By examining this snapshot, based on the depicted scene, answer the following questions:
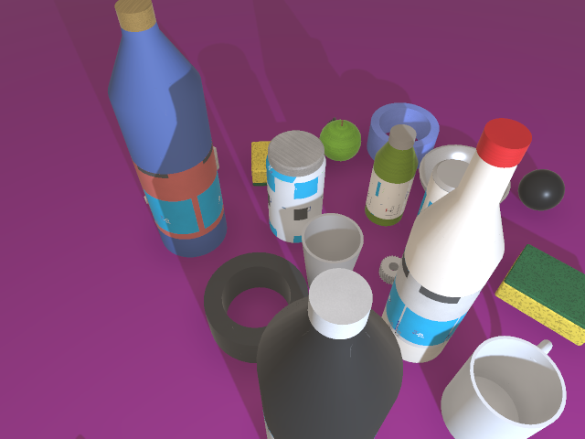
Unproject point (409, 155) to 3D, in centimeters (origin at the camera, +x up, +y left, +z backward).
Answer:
(7.5, -13.7, -54.8)

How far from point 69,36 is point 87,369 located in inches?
27.61

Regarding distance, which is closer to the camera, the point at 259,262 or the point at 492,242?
the point at 492,242

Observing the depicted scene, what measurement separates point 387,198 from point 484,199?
258 millimetres

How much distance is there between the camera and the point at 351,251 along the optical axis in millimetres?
539

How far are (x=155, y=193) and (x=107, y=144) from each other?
27.9 cm

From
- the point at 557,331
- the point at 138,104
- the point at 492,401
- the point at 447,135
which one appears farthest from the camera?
the point at 447,135

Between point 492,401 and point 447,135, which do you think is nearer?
point 492,401

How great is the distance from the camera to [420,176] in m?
0.64

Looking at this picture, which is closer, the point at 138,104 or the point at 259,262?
the point at 138,104

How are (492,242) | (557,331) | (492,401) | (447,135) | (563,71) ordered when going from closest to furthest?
(492,242) → (492,401) → (557,331) → (447,135) → (563,71)

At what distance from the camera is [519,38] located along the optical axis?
0.92 m

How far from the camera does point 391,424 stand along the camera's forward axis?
1.568 ft

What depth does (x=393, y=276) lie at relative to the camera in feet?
1.86

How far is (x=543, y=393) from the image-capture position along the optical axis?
0.43 m

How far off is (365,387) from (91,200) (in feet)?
1.77

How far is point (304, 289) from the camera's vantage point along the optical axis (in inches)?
20.47

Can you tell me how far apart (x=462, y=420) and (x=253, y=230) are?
333 millimetres

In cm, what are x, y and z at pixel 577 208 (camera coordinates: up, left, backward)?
(1.6, -40.0, -65.6)

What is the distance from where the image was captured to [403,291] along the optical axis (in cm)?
44.0

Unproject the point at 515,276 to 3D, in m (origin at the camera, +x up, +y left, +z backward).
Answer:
(-0.066, -0.260, -0.543)

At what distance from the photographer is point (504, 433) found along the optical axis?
1.324 ft

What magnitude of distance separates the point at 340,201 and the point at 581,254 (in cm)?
32.1
